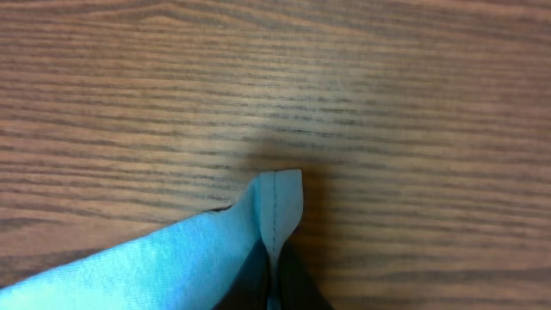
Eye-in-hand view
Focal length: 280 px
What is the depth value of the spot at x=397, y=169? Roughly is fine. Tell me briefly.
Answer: The depth is 10 cm.
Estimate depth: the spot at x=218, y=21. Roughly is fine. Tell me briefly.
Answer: Roughly 11 cm from the viewpoint.
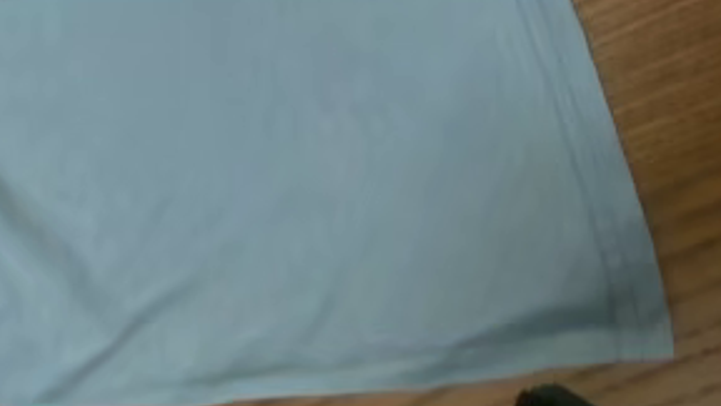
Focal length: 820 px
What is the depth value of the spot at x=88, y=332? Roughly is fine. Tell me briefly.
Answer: The depth is 32 cm.
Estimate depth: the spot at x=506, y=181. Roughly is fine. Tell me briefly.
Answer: Roughly 28 cm from the viewpoint.
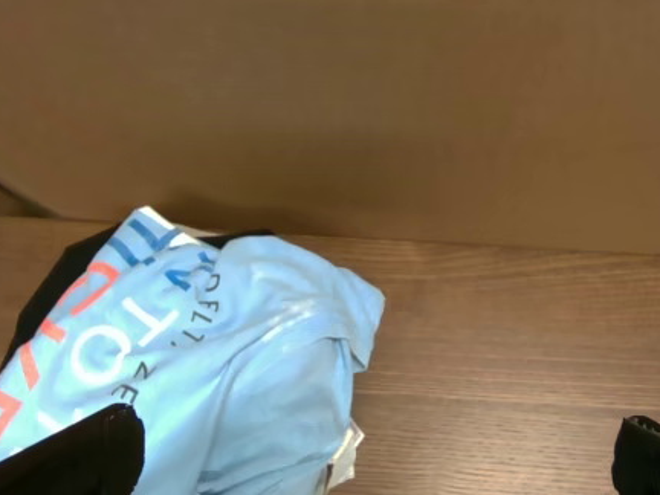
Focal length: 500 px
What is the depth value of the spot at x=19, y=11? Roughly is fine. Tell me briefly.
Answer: The depth is 30 cm.
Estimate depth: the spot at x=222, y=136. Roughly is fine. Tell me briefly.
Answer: Roughly 39 cm from the viewpoint.
